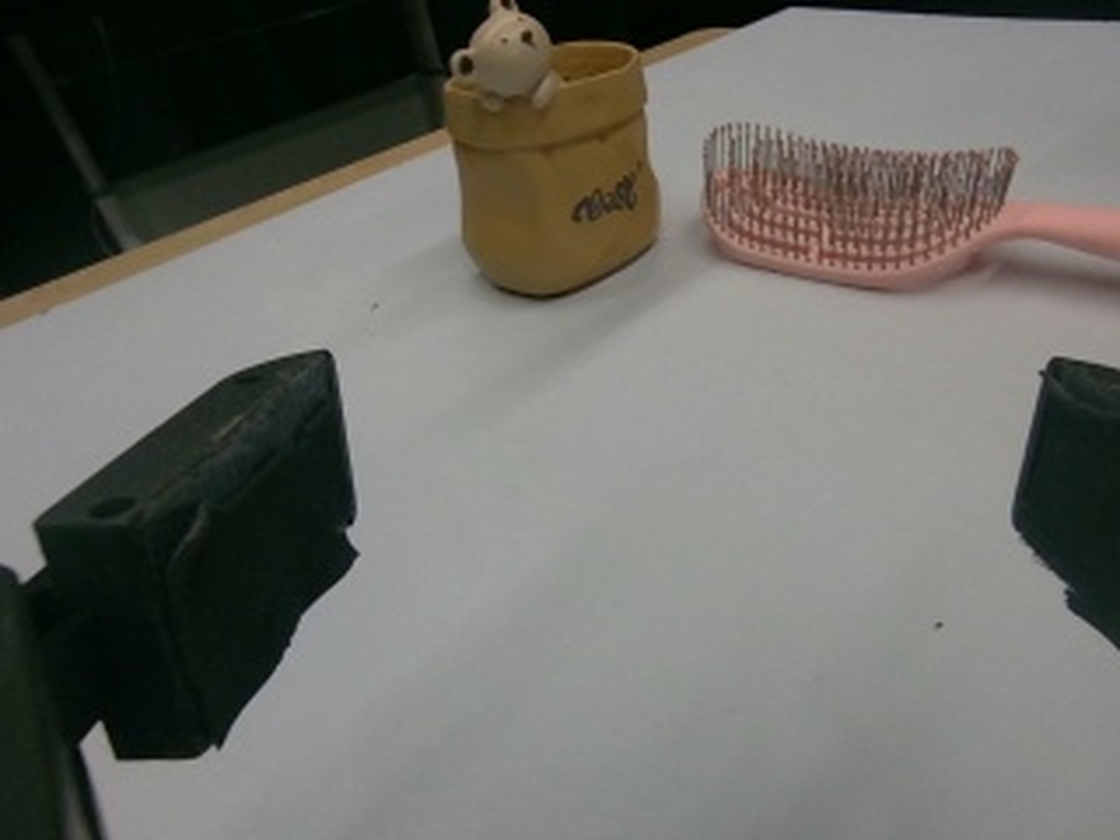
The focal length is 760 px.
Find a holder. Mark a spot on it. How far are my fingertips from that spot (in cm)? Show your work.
Where the fingertips would meet: at (697, 434), depth ~ 11.2 cm
Holder: at (558, 166), depth ~ 27.4 cm
Forward = object depth - fingertip depth = 27.4 - 11.2 = 16.2 cm
Right of the fingertips ~ -3.6 cm
Down from the fingertips ~ -9.4 cm
Distance = sqrt(forward**2 + right**2 + down**2) = sqrt(16.2**2 + (-3.6)**2 + (-9.4)**2) = 19.1 cm
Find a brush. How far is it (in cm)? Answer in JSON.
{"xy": [866, 208], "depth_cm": 29.1}
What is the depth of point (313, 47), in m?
1.617
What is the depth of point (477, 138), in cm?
27.2
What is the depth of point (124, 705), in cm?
6.7
